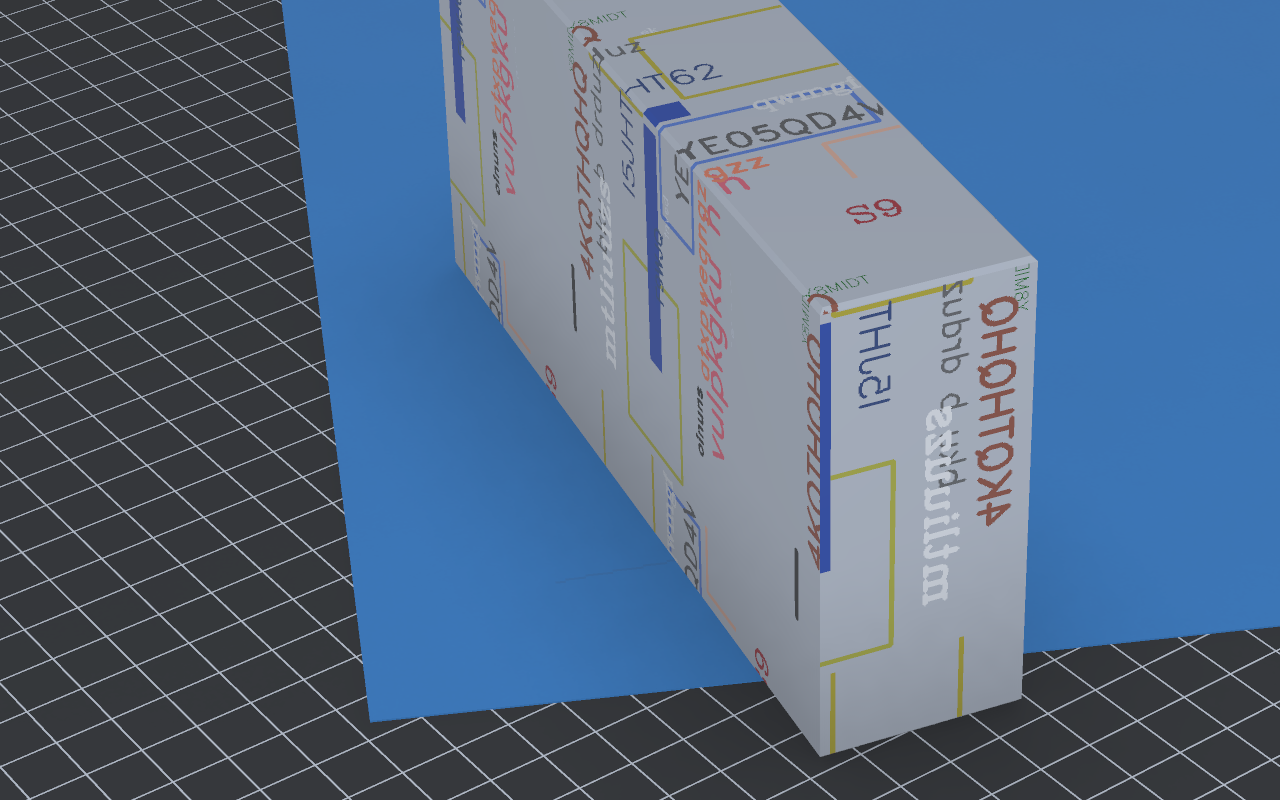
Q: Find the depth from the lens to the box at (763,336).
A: approx. 576 millimetres
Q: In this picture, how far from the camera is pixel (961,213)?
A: approx. 573 millimetres
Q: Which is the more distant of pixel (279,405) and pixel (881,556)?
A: pixel (279,405)
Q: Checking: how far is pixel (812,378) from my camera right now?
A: approx. 560 millimetres
